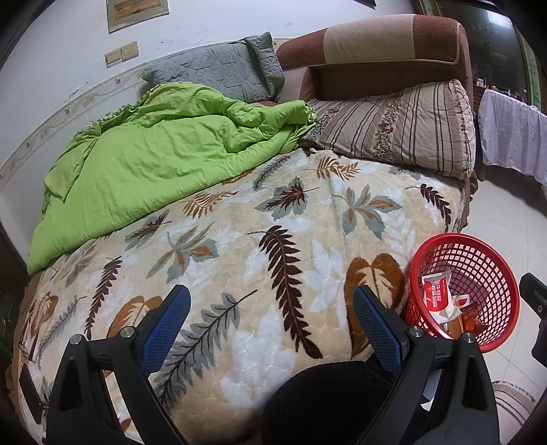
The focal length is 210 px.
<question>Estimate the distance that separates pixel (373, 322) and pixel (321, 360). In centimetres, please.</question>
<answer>15.8 cm</answer>
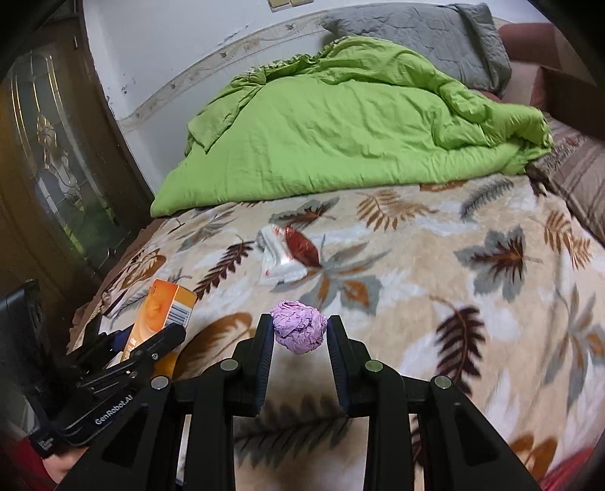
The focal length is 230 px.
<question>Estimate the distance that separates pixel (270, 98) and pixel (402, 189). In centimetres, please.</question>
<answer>47.2 cm</answer>
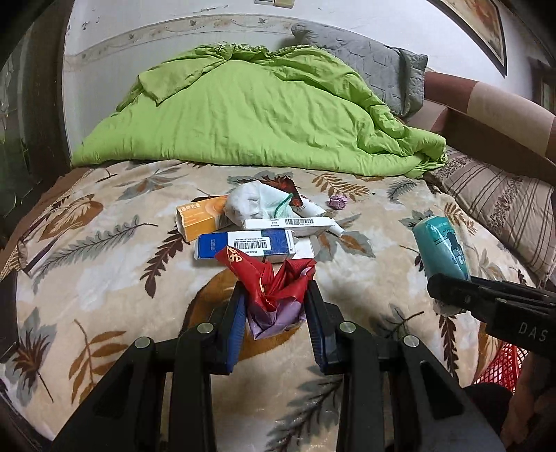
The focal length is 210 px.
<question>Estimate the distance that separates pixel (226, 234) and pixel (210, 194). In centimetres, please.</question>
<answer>17.1 cm</answer>
